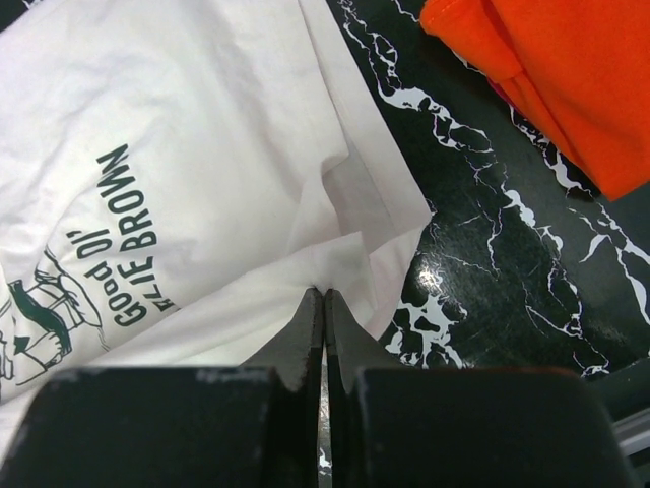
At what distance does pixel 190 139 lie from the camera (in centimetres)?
30.3

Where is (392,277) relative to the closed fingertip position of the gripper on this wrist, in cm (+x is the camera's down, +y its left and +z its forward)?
(-0.2, -3.9, 8.6)

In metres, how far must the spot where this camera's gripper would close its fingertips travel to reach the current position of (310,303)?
0.022

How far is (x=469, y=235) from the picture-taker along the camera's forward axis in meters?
0.274

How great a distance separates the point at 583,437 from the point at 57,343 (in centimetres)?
38.7

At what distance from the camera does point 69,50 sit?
1.038 feet

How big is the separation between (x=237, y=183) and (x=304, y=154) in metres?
0.056

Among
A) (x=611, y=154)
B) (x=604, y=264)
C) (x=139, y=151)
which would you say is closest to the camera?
(x=611, y=154)

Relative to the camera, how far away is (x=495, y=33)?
0.754ft

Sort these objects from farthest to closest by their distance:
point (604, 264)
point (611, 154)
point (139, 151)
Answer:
point (139, 151) > point (604, 264) > point (611, 154)

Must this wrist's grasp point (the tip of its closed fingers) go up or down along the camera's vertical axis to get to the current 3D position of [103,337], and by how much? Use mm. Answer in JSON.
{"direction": "down", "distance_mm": 52}

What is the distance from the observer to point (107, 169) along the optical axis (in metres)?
0.315

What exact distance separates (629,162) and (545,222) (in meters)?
0.058

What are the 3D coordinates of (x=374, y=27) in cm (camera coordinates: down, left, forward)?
(-15.3, -3.1, 27.5)

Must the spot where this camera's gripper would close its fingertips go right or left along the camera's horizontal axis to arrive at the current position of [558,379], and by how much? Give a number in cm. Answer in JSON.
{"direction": "right", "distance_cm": 2.2}

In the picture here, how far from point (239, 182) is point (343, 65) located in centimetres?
11.3

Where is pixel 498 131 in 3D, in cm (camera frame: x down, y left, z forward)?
(-7.8, -11.4, 26.6)

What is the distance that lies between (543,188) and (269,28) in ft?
0.731

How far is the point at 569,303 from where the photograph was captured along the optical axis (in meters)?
0.266

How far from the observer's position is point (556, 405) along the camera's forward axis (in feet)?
0.106

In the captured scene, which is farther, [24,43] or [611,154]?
[24,43]

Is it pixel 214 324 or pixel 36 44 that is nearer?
pixel 214 324

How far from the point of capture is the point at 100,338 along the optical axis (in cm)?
31.9

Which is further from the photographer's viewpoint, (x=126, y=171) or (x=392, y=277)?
(x=126, y=171)

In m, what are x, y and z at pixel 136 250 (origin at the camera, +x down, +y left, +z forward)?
(0.002, 0.151, 0.311)

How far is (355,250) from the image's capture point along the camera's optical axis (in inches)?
7.51

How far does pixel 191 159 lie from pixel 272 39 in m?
0.107
